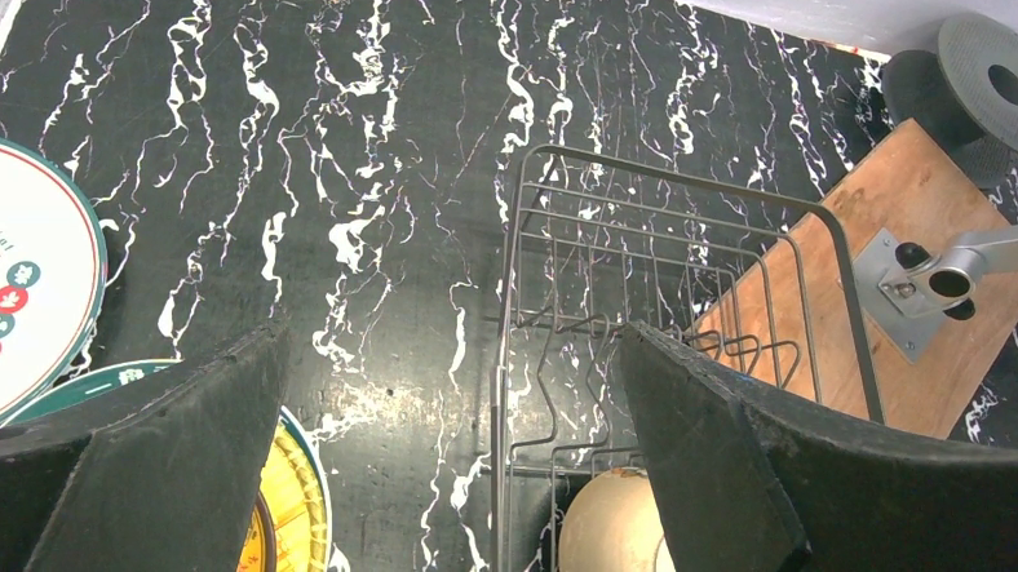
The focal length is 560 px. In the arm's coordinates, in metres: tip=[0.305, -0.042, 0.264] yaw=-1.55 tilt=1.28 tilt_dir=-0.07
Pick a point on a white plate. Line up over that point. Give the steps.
White plate: pixel (14, 293)
Going straight down, the gripper lands at: (352, 430)
Gap right in the image: about -0.212 m
Gap up in the image: about 0.072 m
Image right, in the arm's axes = (cos(yaw), sin(yaw)) = (cos(-1.55), sin(-1.55)) = (0.021, -1.000)
Image up, in the arm's axes = (-sin(yaw), cos(yaw)) = (1.000, 0.021)
Move = gap right * image right + gap up * image up = -0.212 * (0.021, -1.000) + 0.072 * (1.000, 0.021) = (0.068, 0.214) m
New position = tip + move = (0.305, -0.042) + (0.068, 0.214) = (0.373, 0.172) m
Length of the move = sqrt(0.068^2 + 0.214^2) = 0.225 m
Already lined up (within 0.02 m)? 0.225 >= 0.02, so no
